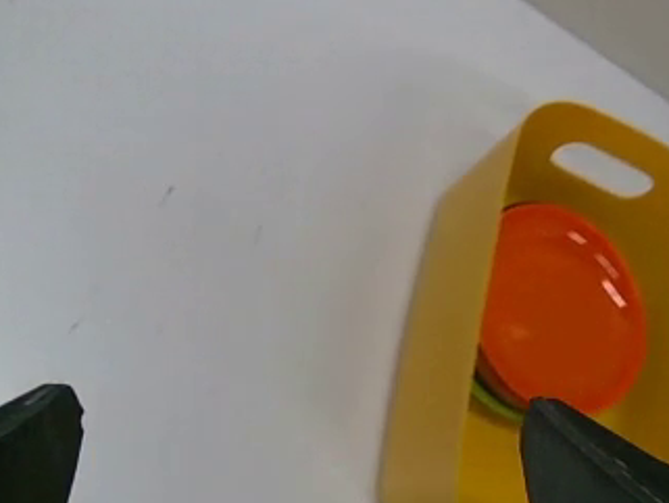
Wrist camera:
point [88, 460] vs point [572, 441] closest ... Point [572, 441].
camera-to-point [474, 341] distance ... 45.0 centimeters.
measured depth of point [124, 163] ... 52.4 centimeters.
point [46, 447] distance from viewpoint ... 13.2 centimeters.
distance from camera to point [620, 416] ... 61.3 centimeters.
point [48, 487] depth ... 13.3 centimeters.
